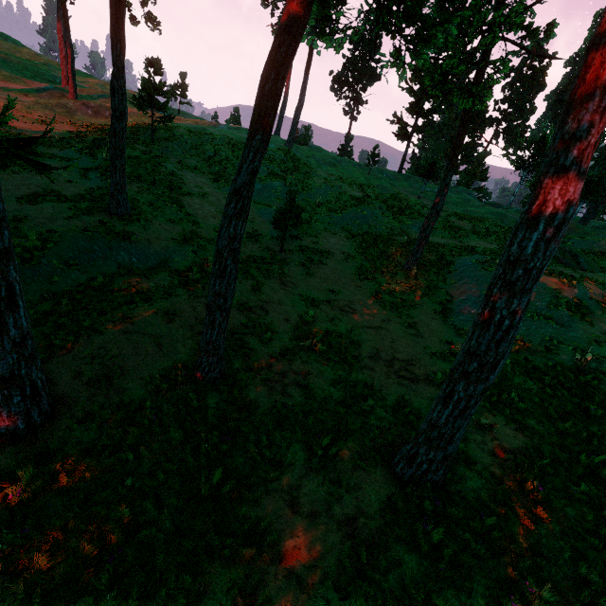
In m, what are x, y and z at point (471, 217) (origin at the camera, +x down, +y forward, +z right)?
(-9.32, 32.97, 18.29)

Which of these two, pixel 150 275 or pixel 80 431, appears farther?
pixel 150 275

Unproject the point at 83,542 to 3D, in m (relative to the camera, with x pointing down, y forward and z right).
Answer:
(3.79, 4.80, -3.48)

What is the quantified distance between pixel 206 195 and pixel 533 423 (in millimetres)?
21744

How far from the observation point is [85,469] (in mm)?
5719

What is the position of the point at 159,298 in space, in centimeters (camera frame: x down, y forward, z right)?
(-15, 1081, -512)

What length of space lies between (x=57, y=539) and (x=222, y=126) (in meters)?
46.0

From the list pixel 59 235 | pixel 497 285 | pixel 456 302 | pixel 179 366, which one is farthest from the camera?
pixel 456 302

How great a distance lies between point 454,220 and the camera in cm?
3102

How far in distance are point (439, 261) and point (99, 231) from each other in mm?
19246

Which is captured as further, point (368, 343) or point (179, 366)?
point (368, 343)

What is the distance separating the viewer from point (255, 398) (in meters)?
8.29

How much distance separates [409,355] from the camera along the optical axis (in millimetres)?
11672

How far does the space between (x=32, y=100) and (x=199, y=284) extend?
32.9 metres

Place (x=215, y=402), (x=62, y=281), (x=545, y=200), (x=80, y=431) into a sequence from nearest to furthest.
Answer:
(x=545, y=200) → (x=80, y=431) → (x=215, y=402) → (x=62, y=281)

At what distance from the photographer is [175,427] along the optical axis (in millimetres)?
6887

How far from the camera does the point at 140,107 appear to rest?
25156mm

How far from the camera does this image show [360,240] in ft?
74.0

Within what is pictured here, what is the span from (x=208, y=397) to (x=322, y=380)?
136 inches

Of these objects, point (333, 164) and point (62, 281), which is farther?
point (333, 164)

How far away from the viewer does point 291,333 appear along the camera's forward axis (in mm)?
11234

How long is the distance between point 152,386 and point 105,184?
47.0 feet

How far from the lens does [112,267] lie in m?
11.5
